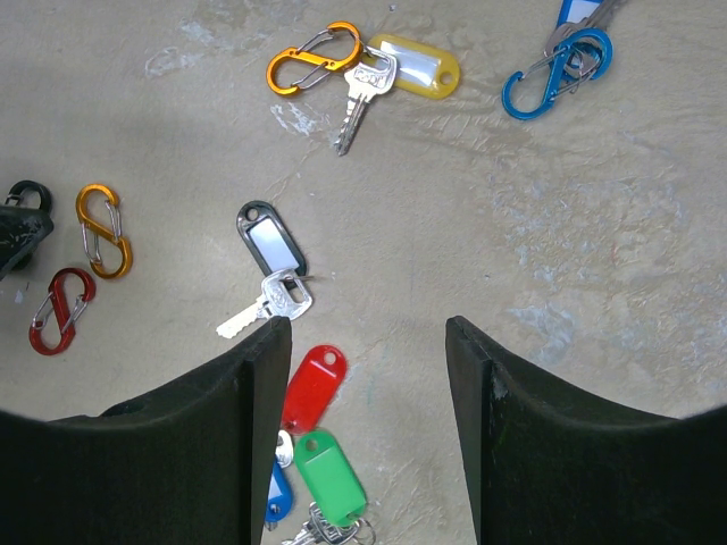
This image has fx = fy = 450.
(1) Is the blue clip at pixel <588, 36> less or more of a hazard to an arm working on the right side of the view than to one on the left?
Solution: More
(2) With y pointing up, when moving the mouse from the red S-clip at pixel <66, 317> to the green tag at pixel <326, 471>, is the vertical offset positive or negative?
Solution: Negative
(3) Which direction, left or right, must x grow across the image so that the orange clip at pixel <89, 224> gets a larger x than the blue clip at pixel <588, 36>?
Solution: Left
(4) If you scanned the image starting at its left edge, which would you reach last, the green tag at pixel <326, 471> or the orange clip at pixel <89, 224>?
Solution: The green tag
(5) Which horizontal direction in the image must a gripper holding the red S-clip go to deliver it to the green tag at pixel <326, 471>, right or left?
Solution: Right
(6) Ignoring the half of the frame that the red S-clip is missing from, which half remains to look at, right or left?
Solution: Left
